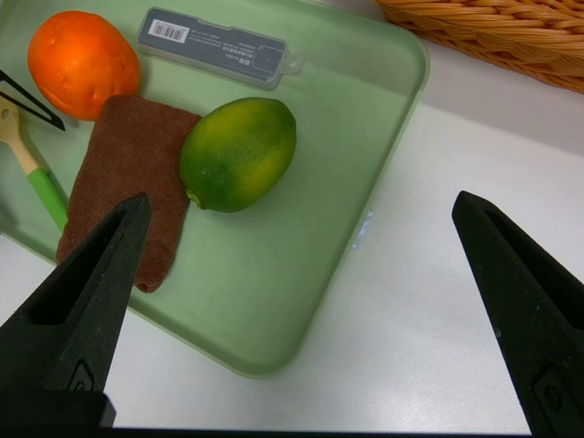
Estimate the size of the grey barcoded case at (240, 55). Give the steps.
True size ≈ 13.6 cm
Edge pixels: (139, 28), (298, 71)
Size in the image = √((298 - 139)² + (71 - 28)²) = 165 px
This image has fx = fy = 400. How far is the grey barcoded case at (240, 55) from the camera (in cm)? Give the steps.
Distance from the camera = focal length × true size / size in the image = 400 × 13.6 / 165 = 33.0 cm
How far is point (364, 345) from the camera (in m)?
0.26
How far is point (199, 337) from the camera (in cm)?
28.6
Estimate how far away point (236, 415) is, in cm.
27.3
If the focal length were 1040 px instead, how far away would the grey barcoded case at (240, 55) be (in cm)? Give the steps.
Distance from the camera = focal length × true size / size in the image = 1040 × 13.6 / 165 = 85.7 cm
